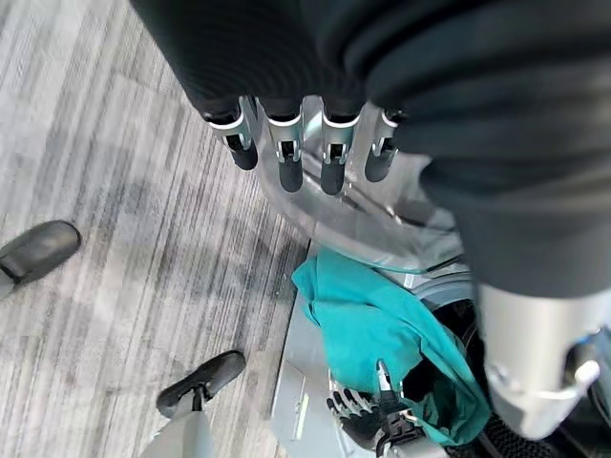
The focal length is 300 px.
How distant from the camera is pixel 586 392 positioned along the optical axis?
324mm

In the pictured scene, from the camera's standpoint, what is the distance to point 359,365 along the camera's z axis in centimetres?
47.4

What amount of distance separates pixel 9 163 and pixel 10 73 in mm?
128

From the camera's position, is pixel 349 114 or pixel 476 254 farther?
pixel 349 114

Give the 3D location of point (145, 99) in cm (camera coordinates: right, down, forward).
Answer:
(-27.9, -24.7, 49.9)

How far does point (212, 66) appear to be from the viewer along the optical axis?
0.07 m

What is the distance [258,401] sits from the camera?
663 millimetres

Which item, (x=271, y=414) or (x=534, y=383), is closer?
(x=534, y=383)

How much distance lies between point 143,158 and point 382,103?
1.801ft

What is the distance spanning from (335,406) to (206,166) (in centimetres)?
47.3

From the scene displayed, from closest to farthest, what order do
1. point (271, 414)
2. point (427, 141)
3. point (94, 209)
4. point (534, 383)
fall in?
point (427, 141), point (534, 383), point (94, 209), point (271, 414)

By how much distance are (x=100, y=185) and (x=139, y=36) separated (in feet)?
0.83

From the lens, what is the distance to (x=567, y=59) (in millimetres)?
40

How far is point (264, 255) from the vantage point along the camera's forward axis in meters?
0.64

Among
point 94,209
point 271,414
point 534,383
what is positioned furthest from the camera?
point 271,414

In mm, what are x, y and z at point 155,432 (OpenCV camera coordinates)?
(-297, 350, 564)

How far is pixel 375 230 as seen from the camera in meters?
0.35

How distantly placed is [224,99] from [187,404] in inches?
23.68

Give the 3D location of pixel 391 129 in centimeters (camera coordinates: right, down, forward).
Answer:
(3.1, -4.7, 11.8)

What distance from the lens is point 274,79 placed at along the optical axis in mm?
74

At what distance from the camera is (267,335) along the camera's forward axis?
66.2 centimetres

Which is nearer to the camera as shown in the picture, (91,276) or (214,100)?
(214,100)

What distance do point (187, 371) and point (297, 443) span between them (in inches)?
9.90
